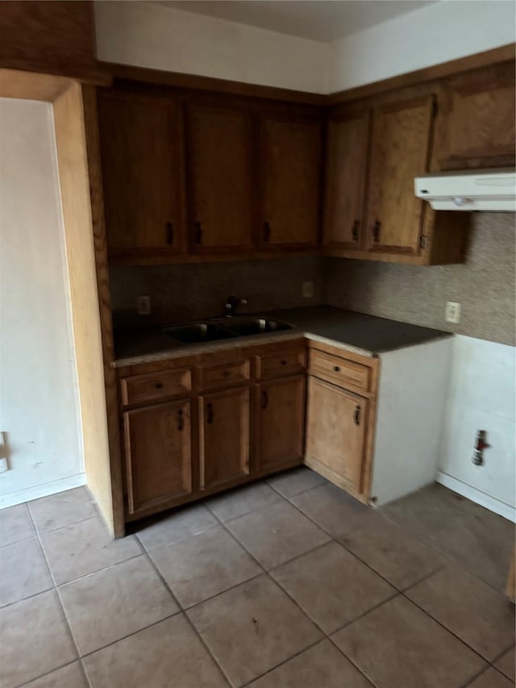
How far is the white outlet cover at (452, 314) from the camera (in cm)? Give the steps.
Endpoints: (453, 301), (453, 324)
True size ~ 12.3 cm
Size in pixels = 324 - 301 = 23 px
Focal length ~ 490 px
Depth = focal length * true size / size in pixels = 490 * 12.3 / 23 = 262.0 cm
